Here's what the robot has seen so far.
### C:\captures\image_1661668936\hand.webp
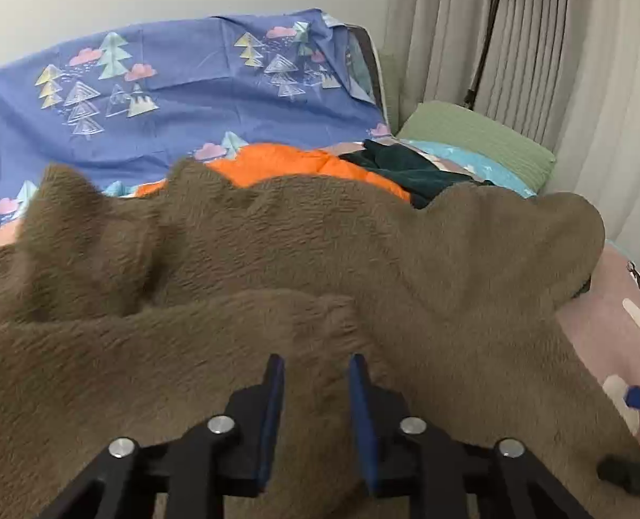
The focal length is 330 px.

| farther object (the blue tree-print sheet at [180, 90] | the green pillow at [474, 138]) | green pillow |
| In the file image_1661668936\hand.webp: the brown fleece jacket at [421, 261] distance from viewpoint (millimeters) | 276 |
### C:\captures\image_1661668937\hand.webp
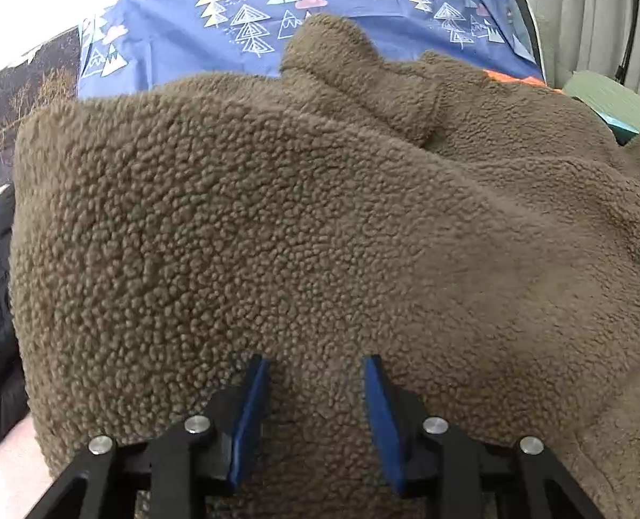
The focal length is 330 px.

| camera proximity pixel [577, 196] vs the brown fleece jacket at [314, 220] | brown fleece jacket at [314, 220] |
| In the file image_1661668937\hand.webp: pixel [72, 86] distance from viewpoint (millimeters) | 647 |
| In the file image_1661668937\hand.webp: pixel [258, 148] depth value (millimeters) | 113 |
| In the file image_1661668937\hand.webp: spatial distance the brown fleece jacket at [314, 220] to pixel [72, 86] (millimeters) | 1013 |
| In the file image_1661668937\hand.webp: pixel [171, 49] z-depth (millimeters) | 689 |
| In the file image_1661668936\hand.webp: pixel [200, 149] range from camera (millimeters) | 796 |
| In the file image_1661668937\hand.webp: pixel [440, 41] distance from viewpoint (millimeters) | 778 |
